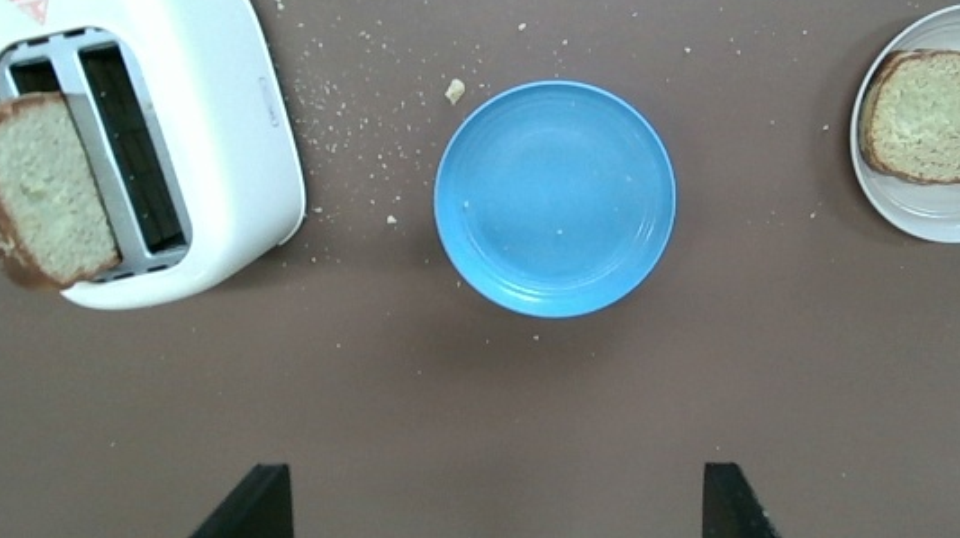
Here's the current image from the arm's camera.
Q1. To spot the toaster near the end of an edge-to-edge sweep of the photo, should the sweep begin at the left or right edge? Return JSON.
A1. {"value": "right"}

Q2. From the point of view of a person staring straight into this camera, is the toaster toward their left or right? Return JSON.
A2. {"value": "right"}

